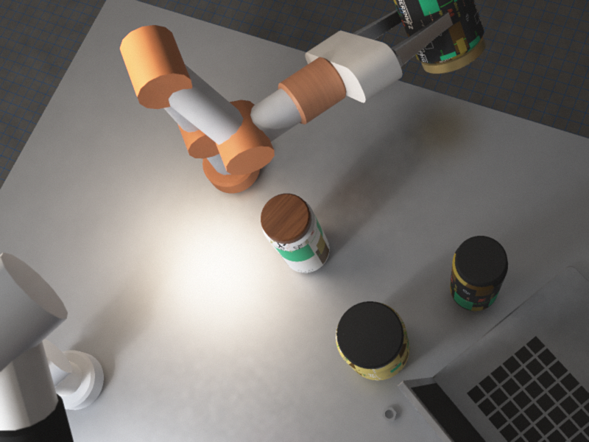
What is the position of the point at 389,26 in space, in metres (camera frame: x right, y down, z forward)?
(0.120, -0.246, 0.891)

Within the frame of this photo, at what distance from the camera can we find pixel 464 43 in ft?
2.750

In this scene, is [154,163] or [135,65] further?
[154,163]

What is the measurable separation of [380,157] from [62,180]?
1.581 ft

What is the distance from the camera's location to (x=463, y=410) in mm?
858

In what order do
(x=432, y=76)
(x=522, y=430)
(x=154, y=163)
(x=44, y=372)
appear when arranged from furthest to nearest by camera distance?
(x=432, y=76)
(x=154, y=163)
(x=522, y=430)
(x=44, y=372)

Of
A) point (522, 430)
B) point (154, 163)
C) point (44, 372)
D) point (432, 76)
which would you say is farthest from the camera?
point (432, 76)

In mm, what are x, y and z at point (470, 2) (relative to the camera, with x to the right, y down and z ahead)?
(207, -257, 830)

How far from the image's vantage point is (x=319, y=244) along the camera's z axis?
88.6 centimetres

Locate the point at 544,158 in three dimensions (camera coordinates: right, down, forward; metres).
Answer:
(0.336, -0.085, 0.947)

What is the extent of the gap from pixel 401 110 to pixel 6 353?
0.700 m

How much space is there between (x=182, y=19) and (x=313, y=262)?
0.474 meters

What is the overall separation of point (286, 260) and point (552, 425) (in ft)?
1.233

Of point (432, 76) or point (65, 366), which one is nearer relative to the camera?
point (65, 366)

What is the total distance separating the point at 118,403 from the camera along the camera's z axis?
3.127 ft

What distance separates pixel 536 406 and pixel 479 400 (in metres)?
0.066

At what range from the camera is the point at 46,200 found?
1070 millimetres

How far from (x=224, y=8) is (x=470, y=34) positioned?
139.2cm

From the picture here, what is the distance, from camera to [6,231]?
1.066 meters

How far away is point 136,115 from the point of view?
108.6 cm

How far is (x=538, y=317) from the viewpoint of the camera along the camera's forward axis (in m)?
0.875

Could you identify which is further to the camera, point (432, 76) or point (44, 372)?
point (432, 76)

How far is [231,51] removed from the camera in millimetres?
1089
